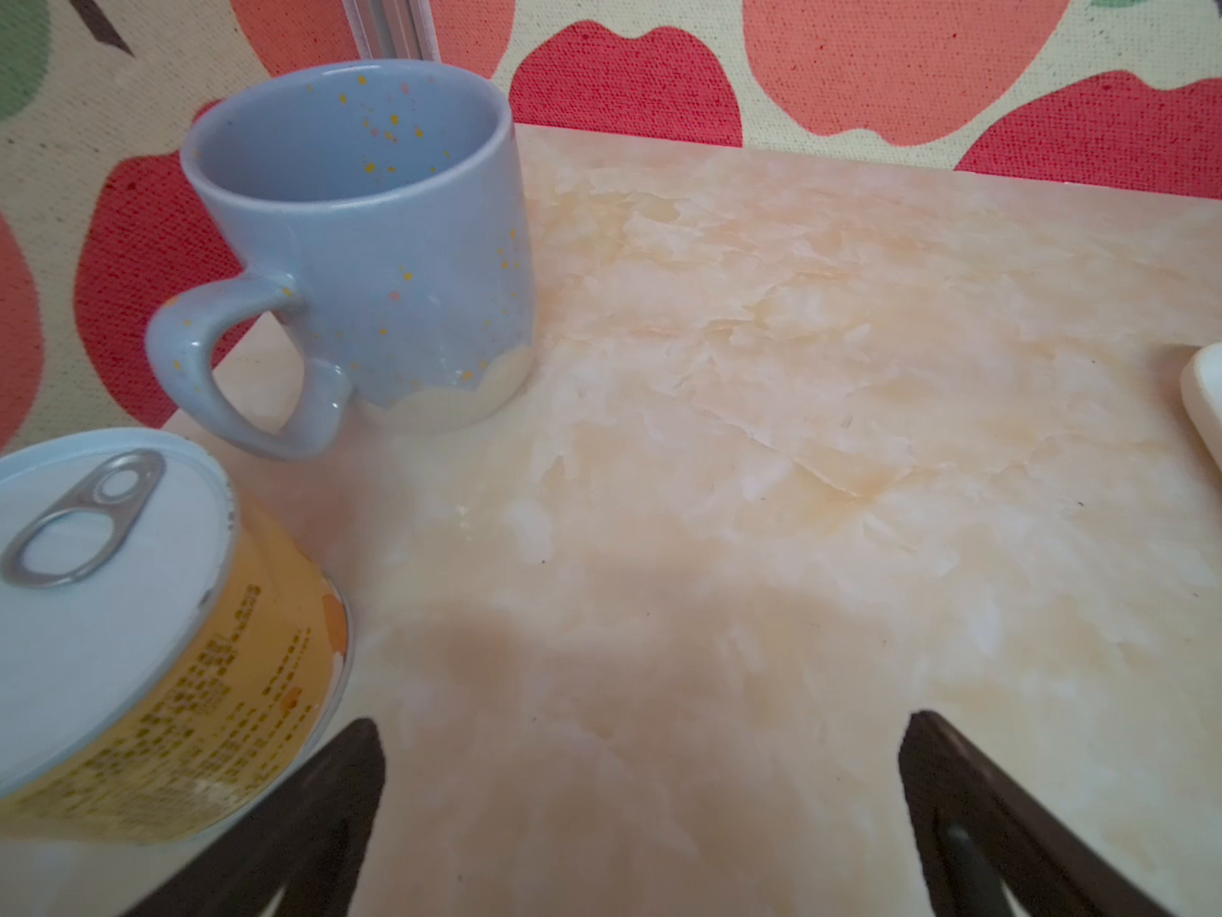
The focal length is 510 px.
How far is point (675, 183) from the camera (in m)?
0.322
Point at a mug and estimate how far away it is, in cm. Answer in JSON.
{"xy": [356, 166], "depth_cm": 19.0}
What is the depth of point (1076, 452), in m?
0.204
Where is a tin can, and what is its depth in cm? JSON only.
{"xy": [132, 625], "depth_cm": 10.0}
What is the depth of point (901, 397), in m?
0.220
